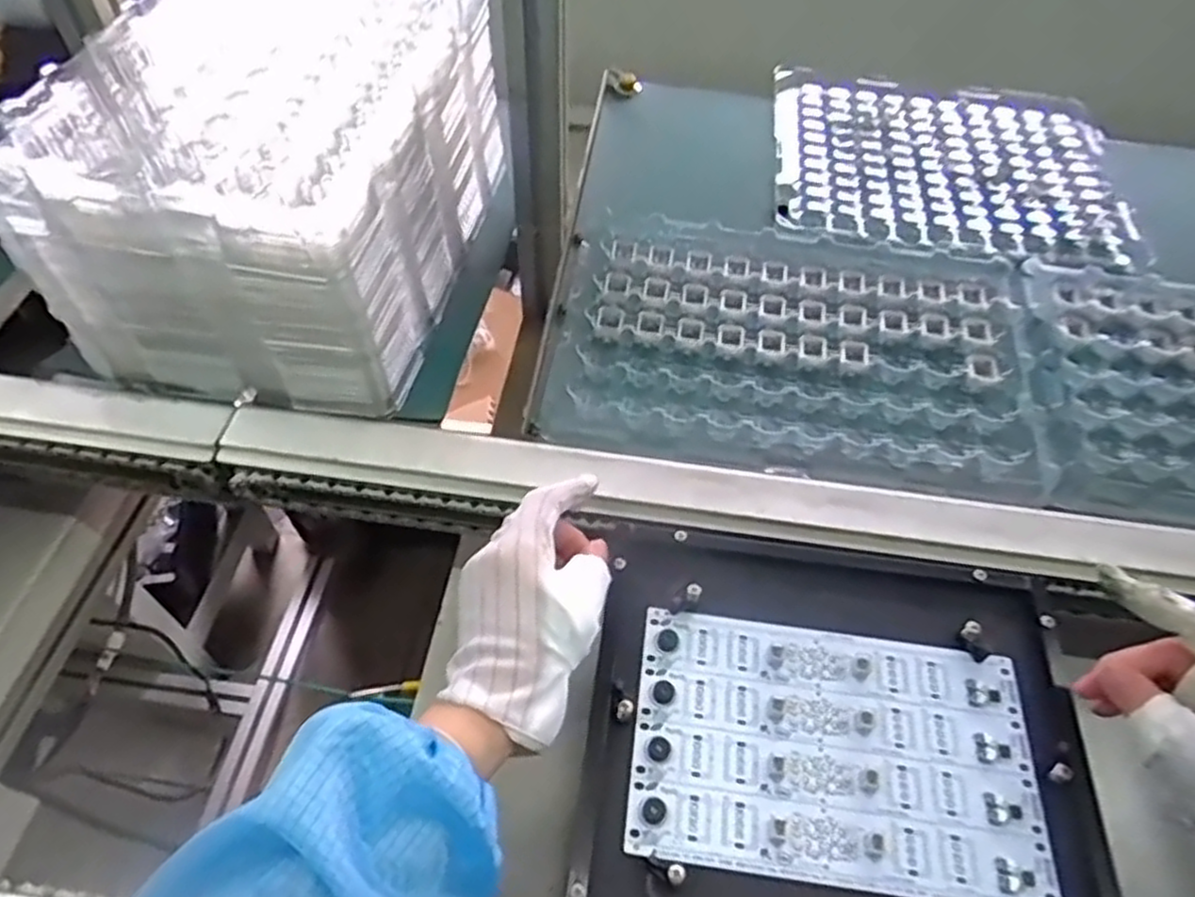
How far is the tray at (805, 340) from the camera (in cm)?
54.2
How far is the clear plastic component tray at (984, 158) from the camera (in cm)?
68.9
